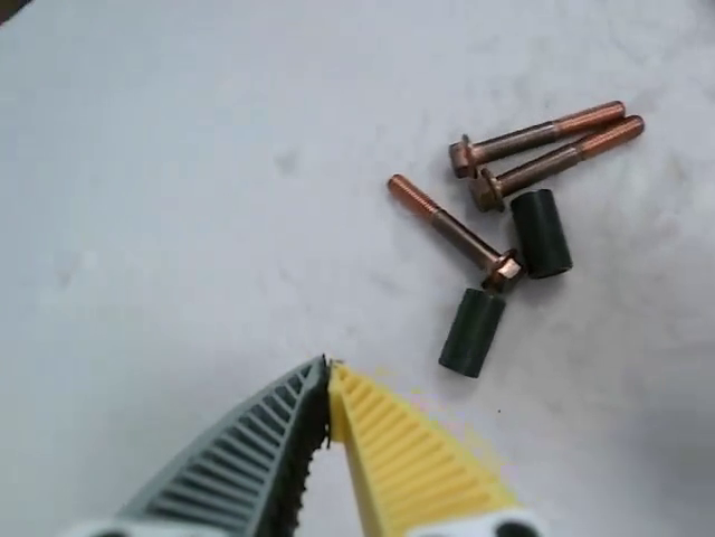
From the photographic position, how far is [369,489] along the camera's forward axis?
87 mm

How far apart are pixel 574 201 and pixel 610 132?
0.034 metres

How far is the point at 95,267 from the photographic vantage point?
31.4cm

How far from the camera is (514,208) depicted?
227 millimetres

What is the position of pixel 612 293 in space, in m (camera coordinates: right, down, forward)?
(0.105, 0.010, 0.210)

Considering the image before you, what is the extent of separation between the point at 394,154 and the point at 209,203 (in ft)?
0.369

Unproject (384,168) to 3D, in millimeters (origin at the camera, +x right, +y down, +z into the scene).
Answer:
(13, -52, 259)

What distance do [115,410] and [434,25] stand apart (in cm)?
27.6

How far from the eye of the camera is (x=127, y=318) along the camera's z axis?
11.73 inches

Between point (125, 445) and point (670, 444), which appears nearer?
point (670, 444)

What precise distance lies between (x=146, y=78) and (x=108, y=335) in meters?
0.167

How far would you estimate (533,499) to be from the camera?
0.206 meters

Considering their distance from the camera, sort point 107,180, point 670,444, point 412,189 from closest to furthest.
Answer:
1. point 670,444
2. point 412,189
3. point 107,180

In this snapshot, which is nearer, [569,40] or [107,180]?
[569,40]

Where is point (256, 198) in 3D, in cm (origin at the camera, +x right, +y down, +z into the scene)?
(-5.8, -4.0, 28.2)

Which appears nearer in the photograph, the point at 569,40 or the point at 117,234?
the point at 569,40

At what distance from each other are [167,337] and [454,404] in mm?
164

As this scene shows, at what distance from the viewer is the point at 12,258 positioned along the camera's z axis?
343 mm

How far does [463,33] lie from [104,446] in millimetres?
298

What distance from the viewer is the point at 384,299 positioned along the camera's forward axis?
0.244 m

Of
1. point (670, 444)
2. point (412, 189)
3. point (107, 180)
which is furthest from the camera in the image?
point (107, 180)

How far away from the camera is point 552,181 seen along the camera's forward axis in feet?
0.755

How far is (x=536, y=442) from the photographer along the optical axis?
0.209 m
